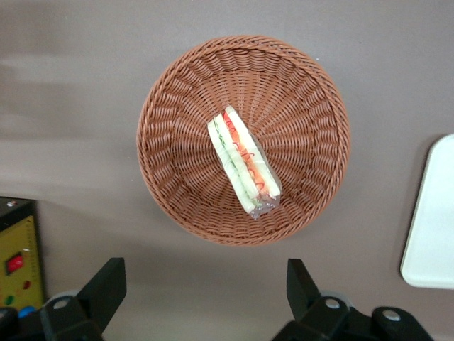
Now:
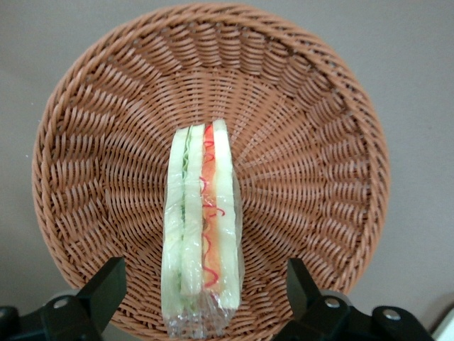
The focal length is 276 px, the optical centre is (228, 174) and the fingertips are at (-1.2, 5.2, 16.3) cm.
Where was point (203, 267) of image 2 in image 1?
[255, 183]
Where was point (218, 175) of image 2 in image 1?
[241, 136]
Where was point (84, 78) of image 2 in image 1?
[148, 121]
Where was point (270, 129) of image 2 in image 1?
[275, 103]
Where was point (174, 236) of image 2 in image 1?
[234, 177]
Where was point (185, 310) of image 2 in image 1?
[256, 205]
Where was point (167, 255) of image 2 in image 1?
[235, 186]
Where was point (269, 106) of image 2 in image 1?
[273, 88]
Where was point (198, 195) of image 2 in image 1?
[236, 151]
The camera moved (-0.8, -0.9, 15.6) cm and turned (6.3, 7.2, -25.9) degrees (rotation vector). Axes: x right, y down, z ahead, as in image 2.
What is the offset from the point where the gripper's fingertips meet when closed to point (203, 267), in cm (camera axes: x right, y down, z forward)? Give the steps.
Same point in image 1: (255, 183)
Lens distortion: small
Corrected for the turn = (255, 183) rotated by (-6.3, -7.2, 25.9) degrees = (208, 216)
Shift in y = 216 - 267 = -51 px
Pixels from centre = 216 - 174 = 42 px
Depth = (focal length × move down - pixels from centre × move ahead) / shift = (276 × (-0.9) - 42 × 15.6) / (-51) = (-248.4 - 655.2) / (-51) = -903.6 / (-51) = 17.7 cm
Right of the camera = (x - centre x) × depth / focal length = (203 - 228) × 17.7 / 276 = -1.6 cm
Down from the camera = (y - centre y) × depth / focal length = (267 - 174) × 17.7 / 276 = 6.0 cm
From the fingertips = (right, down, depth) - fingertips = (-1.6, 6.0, 17.7) - (-1.2, 5.2, 16.3) = (-0.4, 0.8, 1.4) cm
If I closed now, would that point be between the fingertips? maybe
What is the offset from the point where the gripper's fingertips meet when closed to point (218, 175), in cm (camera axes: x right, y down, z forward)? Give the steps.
Same point in image 1: (241, 136)
Lens distortion: small
Corrected for the turn = (241, 136) rotated by (-6.3, -7.2, 25.9) degrees = (216, 167)
Shift in y = 167 - 175 = -8 px, too small to triangulate
Depth ≈ 19.9 cm
Right of the camera = (x - centre x) × depth / focal length = (218 - 228) × 19.9 / 276 = -0.7 cm
Down from the camera = (y - centre y) × depth / focal length = (175 - 174) × 19.9 / 276 = 0.1 cm
From the fingertips = (right, down, depth) - fingertips = (-0.7, 0.1, 19.9) - (-1.2, 5.2, 16.3) = (0.5, -5.1, 3.6) cm
If I closed now, would that point be between the fingertips? no
